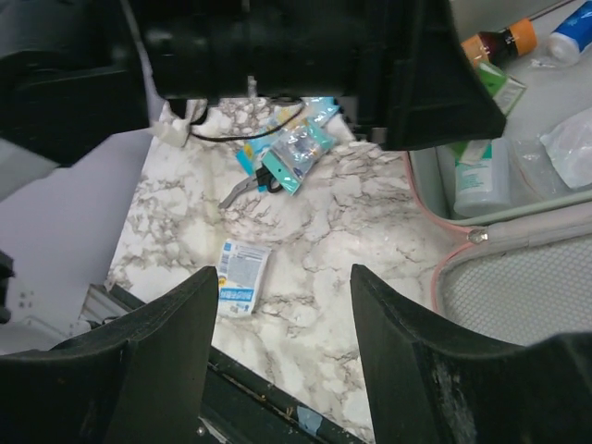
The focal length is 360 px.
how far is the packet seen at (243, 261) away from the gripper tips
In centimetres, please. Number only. 36.3
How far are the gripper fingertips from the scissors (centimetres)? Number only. 39.2
